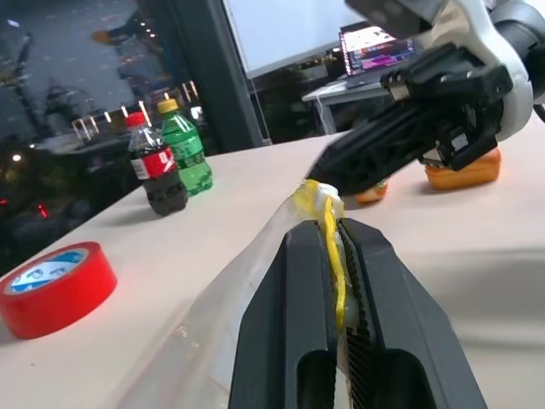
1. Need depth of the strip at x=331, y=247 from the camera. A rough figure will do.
8 cm
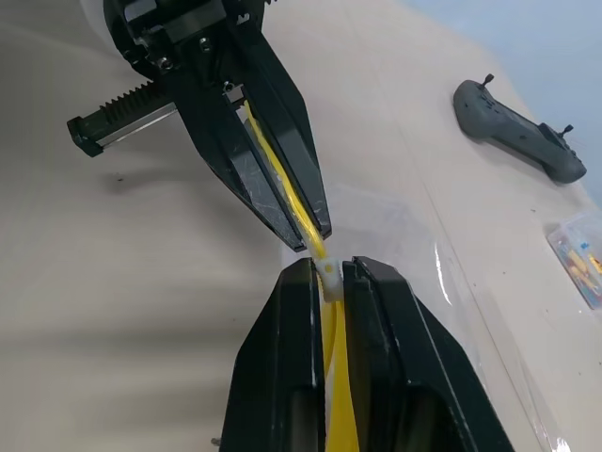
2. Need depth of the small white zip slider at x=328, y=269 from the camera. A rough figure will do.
9 cm
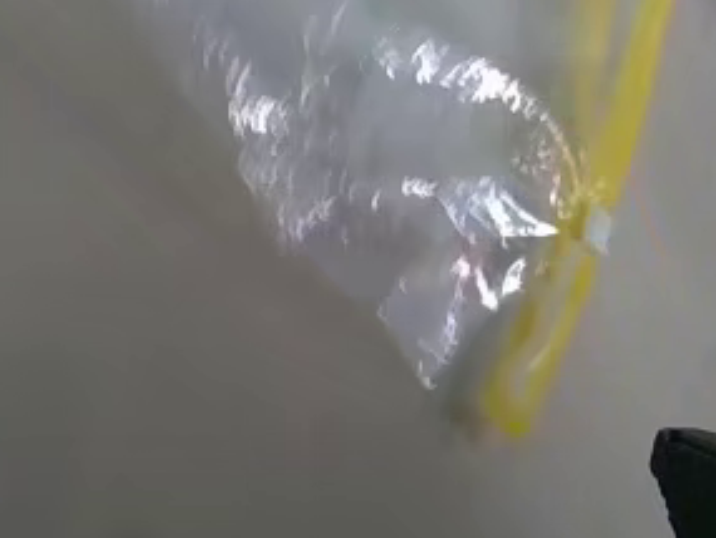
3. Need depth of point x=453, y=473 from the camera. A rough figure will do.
17 cm
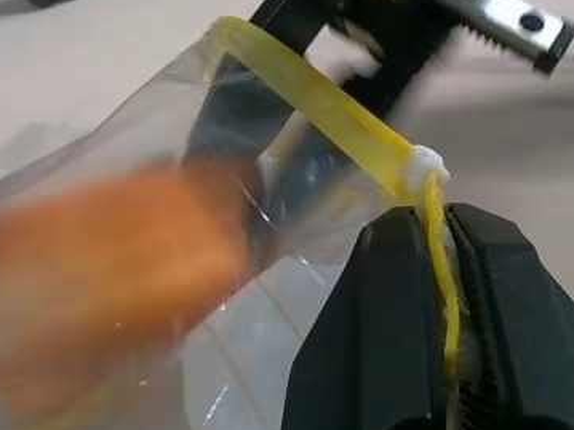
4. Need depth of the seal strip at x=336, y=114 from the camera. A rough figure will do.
13 cm
